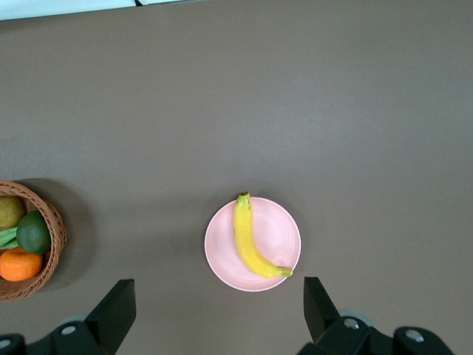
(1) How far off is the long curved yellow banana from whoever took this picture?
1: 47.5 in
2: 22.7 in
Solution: 2
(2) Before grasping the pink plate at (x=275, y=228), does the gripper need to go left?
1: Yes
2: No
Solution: 2
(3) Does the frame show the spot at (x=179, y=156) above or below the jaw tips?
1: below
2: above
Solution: 2
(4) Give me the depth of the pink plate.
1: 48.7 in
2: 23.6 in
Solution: 2
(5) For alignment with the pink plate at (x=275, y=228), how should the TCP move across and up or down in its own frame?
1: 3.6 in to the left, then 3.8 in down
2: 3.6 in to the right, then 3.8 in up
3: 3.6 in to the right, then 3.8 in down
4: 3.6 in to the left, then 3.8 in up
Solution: 3
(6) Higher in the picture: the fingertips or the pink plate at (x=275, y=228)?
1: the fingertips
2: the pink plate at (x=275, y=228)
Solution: 2
